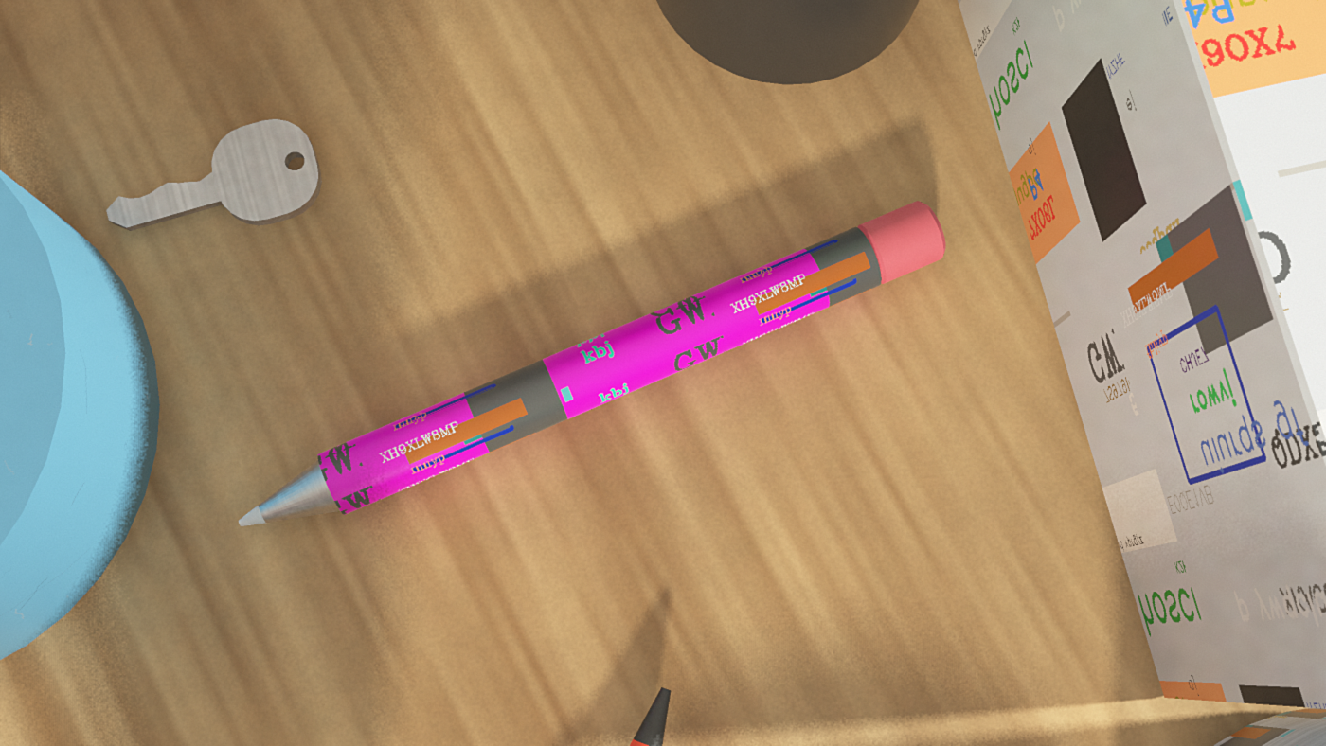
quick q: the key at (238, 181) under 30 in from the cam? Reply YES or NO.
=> YES
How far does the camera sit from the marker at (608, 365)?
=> 10.6 in
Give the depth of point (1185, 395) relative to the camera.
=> 9.2 in
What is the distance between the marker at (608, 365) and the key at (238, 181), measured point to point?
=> 3.4 in
